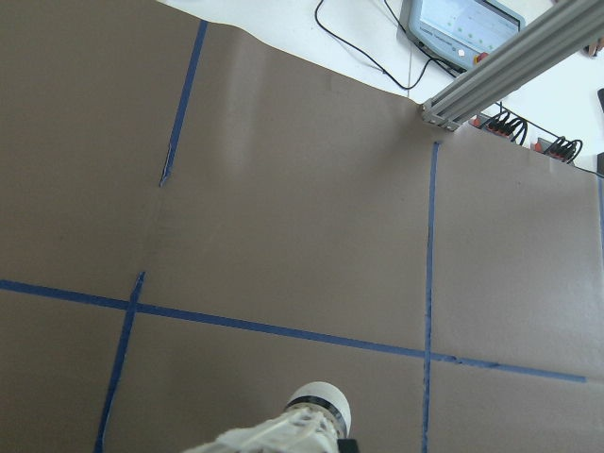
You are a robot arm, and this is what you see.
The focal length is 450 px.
Need depth of the spot at pixel (244, 20) from the camera.
(A) 0.350 m
(B) 0.758 m
B

Work out how far the spot at pixel (580, 226) is from the camera's viewpoint.
(A) 1.228 m
(B) 0.531 m
(C) 1.867 m
(D) 0.808 m
D

How far does the spot at pixel (184, 244) lie from the point of view of this shot?
(A) 0.278 m
(B) 2.048 m
(C) 0.540 m
(D) 1.052 m
C

I need to know if the spot at pixel (166, 173) is closer than 0.35 m to the camera.
(A) Yes
(B) No
B

How much is the distance from the spot at pixel (184, 244) to the spot at pixel (244, 20)?
(A) 0.439 m
(B) 0.739 m
(C) 1.242 m
(D) 2.090 m
A

Depth of the spot at pixel (535, 367) from the viewer?
(A) 0.687 m
(B) 0.480 m
A

